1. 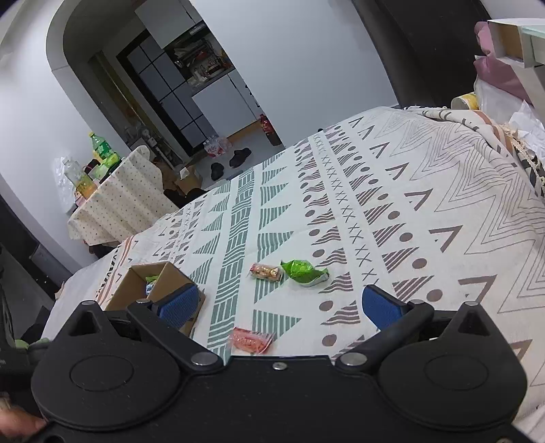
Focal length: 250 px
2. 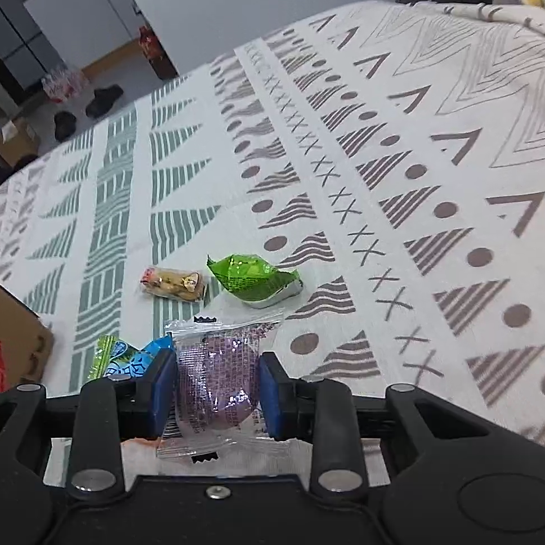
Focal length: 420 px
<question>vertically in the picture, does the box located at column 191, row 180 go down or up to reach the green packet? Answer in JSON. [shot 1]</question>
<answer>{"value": "down"}</answer>
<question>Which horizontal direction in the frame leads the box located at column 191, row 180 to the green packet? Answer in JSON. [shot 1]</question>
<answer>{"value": "right"}</answer>
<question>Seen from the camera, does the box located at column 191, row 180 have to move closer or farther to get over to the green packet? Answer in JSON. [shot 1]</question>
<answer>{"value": "closer"}</answer>
